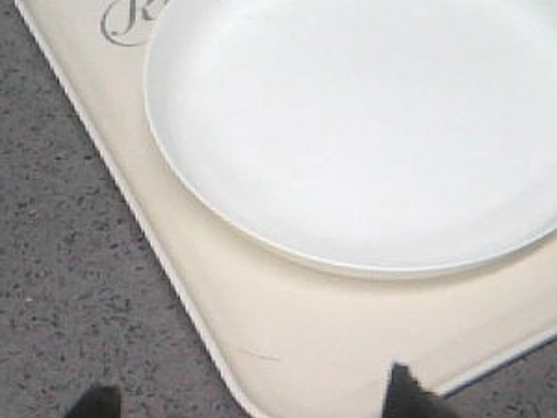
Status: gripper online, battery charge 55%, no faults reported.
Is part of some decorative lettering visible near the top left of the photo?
Yes, in a curly script.
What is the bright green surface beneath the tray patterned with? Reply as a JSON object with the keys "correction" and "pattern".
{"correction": "The surface is grey, not bright green", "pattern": "dark speckles"}
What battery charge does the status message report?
55%
Pick the farther one: pixel (515, 41) or pixel (526, 259).
Pixel (515, 41)
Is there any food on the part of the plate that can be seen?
No, it's empty.
Guess how far the large cream rectangular tray at (299, 361) is from the lens. Give it in cm. Roughly is fine.
30 centimetres
